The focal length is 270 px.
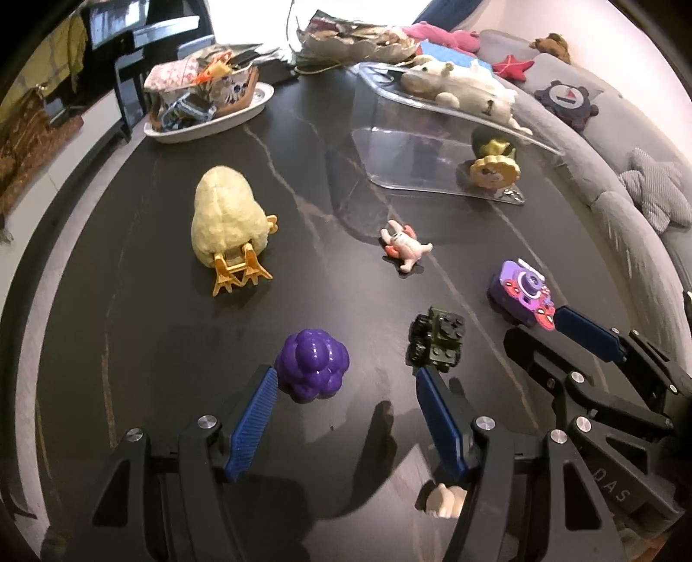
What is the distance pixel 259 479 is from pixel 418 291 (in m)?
0.160

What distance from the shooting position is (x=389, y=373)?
0.509ft

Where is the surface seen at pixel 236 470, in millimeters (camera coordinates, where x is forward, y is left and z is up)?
(58, 30, -47)

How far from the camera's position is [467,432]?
0.227 feet

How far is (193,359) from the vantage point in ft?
0.472

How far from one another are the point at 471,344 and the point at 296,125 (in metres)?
0.322

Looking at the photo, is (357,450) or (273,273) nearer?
(357,450)

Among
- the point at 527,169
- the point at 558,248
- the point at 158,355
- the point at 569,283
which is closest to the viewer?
the point at 158,355

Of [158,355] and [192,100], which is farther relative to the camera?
[192,100]

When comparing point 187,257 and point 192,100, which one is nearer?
point 187,257

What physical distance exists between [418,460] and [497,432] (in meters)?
0.083

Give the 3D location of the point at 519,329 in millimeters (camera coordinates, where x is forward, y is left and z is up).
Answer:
(113, -86, -14)

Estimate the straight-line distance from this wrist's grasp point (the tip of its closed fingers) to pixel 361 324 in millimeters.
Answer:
44

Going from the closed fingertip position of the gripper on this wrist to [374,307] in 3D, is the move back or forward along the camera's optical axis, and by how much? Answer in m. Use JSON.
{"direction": "forward", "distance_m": 0.045}

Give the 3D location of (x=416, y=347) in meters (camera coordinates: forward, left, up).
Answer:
(0.154, -0.041, -0.028)

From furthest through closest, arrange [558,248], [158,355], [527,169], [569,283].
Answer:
1. [527,169]
2. [558,248]
3. [569,283]
4. [158,355]

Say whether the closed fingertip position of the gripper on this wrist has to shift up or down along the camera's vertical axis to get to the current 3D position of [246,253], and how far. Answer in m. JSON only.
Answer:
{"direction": "up", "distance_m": 0.062}

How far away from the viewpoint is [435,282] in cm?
19.2

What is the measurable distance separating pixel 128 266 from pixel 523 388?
0.328m

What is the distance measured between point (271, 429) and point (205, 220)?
0.122 meters

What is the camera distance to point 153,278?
0.543ft

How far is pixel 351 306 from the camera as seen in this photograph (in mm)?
174

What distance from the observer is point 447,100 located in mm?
340

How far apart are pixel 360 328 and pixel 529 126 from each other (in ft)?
3.915

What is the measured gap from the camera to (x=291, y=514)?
0.110 meters

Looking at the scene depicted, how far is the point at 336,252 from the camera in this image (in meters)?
0.193

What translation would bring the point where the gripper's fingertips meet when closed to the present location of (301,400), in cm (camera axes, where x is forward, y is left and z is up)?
(1.2, 2.5, -2.1)
